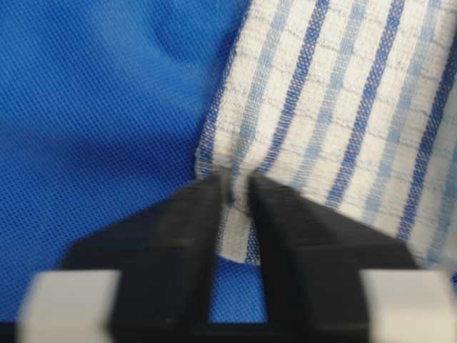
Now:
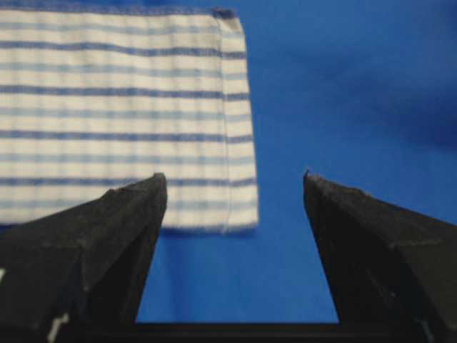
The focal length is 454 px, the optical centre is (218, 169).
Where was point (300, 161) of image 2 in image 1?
out of view
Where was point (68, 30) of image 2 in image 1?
out of view
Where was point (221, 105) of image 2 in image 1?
out of view
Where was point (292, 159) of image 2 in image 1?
out of view
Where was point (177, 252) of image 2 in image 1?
out of view
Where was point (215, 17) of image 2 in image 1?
out of view
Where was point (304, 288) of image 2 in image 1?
out of view
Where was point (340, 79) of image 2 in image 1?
out of view
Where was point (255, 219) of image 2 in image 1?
out of view
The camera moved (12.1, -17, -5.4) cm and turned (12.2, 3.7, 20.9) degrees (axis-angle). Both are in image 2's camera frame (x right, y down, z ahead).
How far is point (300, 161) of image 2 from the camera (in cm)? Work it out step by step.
In image 1: out of view, so can't triangulate
Depth ~ 28.1 cm
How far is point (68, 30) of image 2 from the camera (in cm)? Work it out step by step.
In image 1: out of view, so can't triangulate
Depth ~ 27.0 cm
